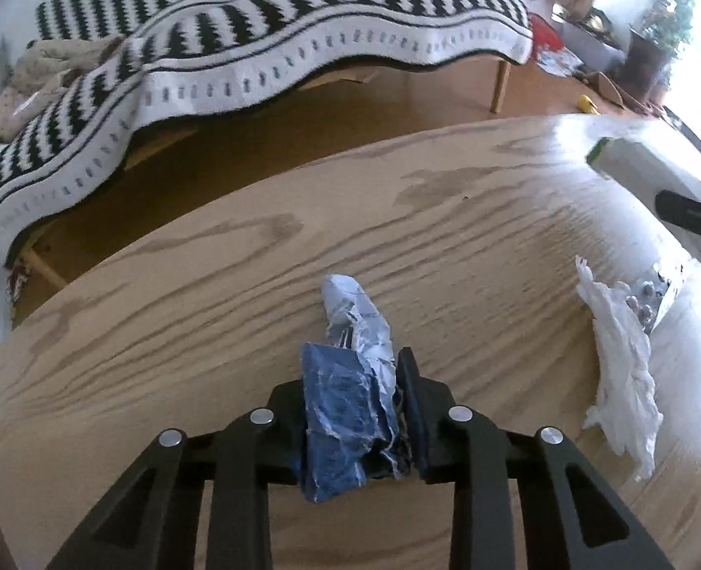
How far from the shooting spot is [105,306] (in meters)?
0.153

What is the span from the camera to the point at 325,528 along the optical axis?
3.99 inches

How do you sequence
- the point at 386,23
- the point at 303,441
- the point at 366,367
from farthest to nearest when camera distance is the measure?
the point at 386,23 → the point at 366,367 → the point at 303,441

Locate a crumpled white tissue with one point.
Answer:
(620,358)

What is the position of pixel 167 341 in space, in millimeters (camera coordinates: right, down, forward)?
(-99, 31, 142)

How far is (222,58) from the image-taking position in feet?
1.320

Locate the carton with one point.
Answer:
(650, 179)

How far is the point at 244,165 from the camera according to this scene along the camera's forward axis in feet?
2.863

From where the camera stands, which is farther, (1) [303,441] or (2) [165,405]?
(2) [165,405]

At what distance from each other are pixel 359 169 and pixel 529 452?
180mm

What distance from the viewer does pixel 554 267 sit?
0.502 feet

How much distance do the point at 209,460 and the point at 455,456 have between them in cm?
6.3

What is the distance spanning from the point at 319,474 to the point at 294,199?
153mm

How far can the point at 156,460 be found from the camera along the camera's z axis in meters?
0.055

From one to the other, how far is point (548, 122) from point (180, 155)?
1118mm

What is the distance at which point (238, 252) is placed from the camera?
0.541 ft

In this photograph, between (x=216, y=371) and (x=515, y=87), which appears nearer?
(x=216, y=371)

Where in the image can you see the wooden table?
[207,308]

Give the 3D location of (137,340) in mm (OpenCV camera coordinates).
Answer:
(-122, 32, 143)

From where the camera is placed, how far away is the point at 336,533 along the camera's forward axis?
10.0cm
